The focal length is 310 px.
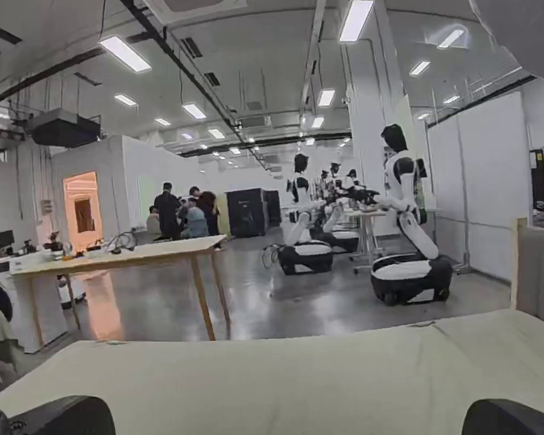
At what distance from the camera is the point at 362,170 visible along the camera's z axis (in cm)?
575.8

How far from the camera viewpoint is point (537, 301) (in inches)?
31.96

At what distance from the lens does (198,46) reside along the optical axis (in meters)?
6.737

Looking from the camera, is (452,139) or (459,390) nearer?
(459,390)

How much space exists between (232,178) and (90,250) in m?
6.153

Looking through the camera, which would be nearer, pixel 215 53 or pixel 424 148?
pixel 424 148

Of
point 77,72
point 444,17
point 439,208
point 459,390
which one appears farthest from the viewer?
point 77,72

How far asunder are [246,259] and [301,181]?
2.318m

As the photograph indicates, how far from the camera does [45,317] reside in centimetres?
219.4

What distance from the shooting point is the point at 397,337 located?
96.6cm

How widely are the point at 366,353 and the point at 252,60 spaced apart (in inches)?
320.04

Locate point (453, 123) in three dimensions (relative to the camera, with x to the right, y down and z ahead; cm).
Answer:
(200.9, -110.7, 299.4)

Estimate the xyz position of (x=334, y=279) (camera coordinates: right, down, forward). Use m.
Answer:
(0.734, 0.722, 3.545)

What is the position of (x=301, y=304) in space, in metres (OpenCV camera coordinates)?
(0.277, 0.819, 2.836)

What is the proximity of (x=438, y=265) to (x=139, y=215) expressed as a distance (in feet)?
21.708

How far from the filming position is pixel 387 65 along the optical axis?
547.7cm

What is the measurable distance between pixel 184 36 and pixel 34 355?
676.3 cm

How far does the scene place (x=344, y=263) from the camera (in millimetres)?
4247

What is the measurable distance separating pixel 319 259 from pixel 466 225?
1.821 m

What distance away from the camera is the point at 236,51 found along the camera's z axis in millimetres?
7153

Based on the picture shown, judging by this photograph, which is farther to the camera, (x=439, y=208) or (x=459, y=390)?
(x=439, y=208)

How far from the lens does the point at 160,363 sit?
974 millimetres

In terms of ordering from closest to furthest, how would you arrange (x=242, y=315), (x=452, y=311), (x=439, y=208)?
1. (x=452, y=311)
2. (x=242, y=315)
3. (x=439, y=208)
